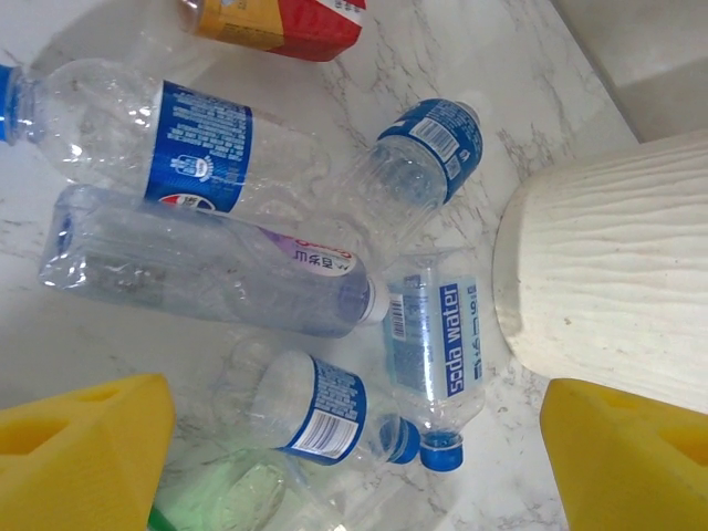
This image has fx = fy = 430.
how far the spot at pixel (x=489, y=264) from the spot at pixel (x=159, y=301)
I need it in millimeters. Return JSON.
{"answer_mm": 288}

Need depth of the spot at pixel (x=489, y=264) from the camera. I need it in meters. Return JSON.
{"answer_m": 0.395}

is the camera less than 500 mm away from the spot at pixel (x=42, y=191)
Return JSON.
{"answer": true}

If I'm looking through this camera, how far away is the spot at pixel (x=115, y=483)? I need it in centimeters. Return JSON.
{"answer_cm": 7.4}

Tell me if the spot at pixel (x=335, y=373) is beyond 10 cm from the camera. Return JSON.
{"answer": true}

